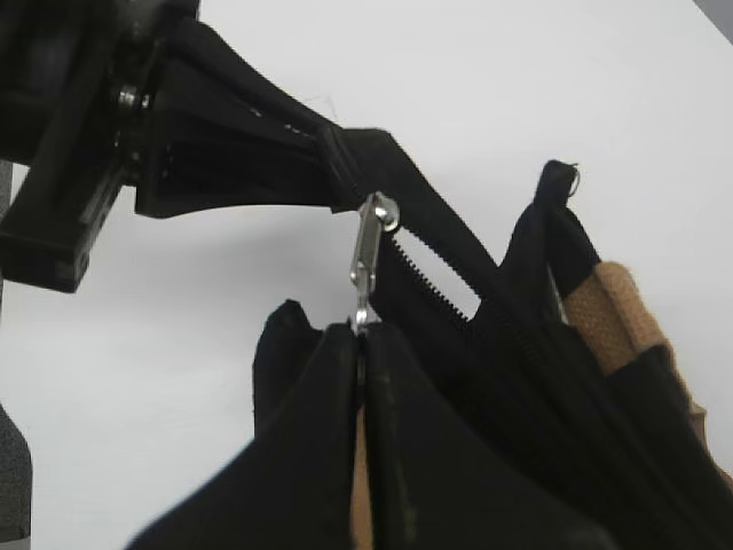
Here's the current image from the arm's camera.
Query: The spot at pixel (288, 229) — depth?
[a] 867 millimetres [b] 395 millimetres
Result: [b] 395 millimetres
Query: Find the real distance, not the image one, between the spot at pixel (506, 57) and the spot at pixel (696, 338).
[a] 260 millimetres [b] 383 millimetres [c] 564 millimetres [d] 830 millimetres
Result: [a] 260 millimetres
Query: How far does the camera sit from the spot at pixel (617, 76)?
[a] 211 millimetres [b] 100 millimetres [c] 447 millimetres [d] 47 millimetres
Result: [c] 447 millimetres
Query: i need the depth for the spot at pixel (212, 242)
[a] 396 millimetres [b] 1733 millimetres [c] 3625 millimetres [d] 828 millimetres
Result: [a] 396 millimetres
